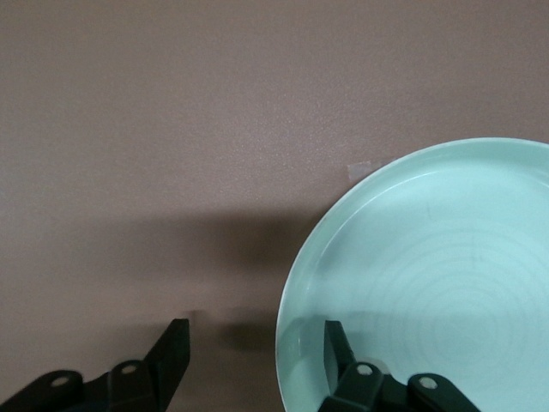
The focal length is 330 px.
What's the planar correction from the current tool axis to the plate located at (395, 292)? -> right: 67 millimetres / up: 23 millimetres
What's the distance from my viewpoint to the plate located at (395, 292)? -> about 160 millimetres
